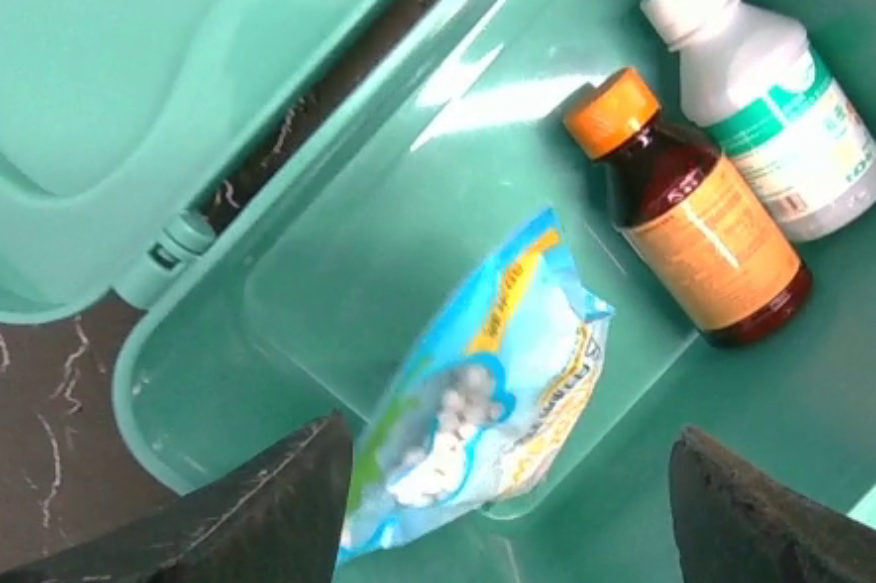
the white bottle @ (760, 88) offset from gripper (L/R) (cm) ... right 7.8
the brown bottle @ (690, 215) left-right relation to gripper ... right
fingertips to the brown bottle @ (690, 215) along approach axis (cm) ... 11.0
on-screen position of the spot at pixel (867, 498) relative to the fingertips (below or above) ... below
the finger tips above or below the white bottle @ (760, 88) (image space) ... below
